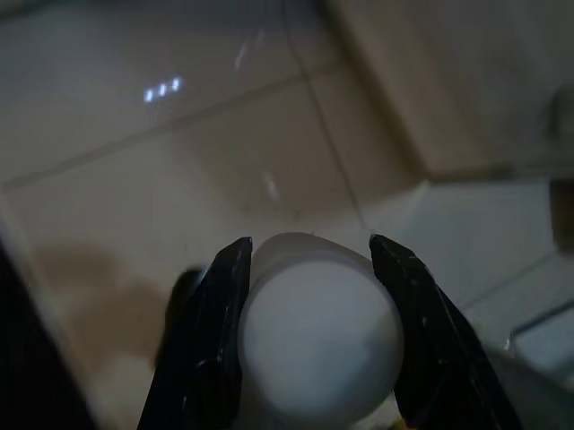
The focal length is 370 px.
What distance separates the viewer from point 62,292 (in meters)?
0.573

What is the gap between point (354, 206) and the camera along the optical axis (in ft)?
2.379

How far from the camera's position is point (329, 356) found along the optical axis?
75mm

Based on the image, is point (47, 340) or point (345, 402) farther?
point (47, 340)

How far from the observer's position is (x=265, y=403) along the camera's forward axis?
0.074 meters

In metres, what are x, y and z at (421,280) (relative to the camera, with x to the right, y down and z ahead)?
(0.031, 0.016, 0.083)

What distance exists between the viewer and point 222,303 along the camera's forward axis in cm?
7.8

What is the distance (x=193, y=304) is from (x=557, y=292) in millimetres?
1013

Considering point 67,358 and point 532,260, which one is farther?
point 532,260

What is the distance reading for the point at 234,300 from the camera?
8.0cm

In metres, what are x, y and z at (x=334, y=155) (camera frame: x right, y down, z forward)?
(0.092, -0.110, 0.714)

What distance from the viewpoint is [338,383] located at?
7.4cm

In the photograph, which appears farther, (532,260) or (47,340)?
(532,260)

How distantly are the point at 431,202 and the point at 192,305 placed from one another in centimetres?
77.3

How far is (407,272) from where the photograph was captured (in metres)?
0.086

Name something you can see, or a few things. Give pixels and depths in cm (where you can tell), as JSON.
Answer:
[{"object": "white bottle", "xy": [313, 332], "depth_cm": 7.6}, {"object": "floor tiles", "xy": [178, 171]}]

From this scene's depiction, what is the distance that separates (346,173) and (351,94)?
0.159 metres
